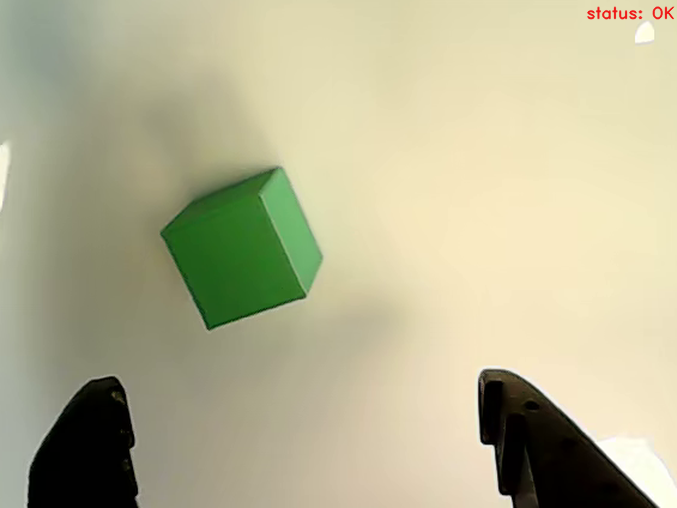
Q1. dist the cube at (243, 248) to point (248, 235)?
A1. 0.1 inches

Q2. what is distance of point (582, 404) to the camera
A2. 5.6 inches

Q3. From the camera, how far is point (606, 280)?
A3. 5.2 inches

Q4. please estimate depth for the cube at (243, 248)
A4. 4.4 inches

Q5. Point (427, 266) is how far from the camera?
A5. 5.3 inches

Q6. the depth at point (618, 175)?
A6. 4.8 inches

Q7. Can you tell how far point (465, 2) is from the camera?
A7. 4.5 inches

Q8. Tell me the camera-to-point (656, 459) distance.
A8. 5.7 inches

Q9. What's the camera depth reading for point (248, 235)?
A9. 4.3 inches

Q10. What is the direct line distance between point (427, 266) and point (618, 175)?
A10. 1.7 inches

